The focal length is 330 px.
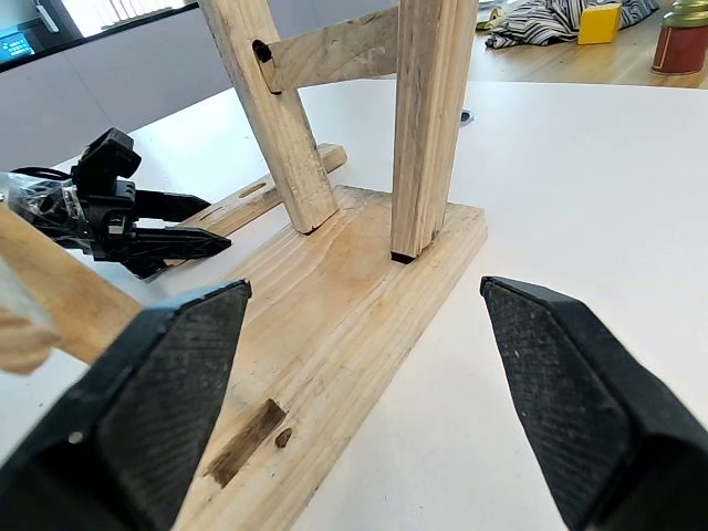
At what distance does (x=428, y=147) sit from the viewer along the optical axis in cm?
16.0

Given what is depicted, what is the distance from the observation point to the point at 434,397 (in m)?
0.154

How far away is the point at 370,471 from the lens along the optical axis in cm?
13.7

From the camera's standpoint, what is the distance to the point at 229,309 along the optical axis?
0.089m

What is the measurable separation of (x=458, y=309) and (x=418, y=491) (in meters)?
0.094

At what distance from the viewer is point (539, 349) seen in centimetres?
7.0

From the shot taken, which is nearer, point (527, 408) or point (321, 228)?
point (527, 408)

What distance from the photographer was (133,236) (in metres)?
0.274

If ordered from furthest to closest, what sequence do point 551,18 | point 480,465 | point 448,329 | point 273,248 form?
point 551,18 > point 273,248 > point 448,329 > point 480,465

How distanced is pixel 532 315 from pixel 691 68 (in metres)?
0.521

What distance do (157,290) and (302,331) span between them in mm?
174

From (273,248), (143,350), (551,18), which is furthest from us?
(551,18)

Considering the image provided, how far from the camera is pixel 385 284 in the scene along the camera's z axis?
0.618 feet

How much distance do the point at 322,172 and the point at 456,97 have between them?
0.370 feet

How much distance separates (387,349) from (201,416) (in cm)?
10.3

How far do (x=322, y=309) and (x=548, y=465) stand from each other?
0.134 meters

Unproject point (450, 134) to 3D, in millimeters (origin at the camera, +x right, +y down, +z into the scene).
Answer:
(45, -71, 165)

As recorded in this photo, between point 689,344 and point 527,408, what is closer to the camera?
point 527,408

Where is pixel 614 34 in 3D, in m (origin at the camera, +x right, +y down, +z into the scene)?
(0.411, -0.393, 0.530)

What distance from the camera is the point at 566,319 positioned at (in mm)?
65

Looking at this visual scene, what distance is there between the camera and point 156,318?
6.6 centimetres

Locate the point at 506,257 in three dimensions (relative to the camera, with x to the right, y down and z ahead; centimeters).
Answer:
(9.2, -1.4, 21.0)
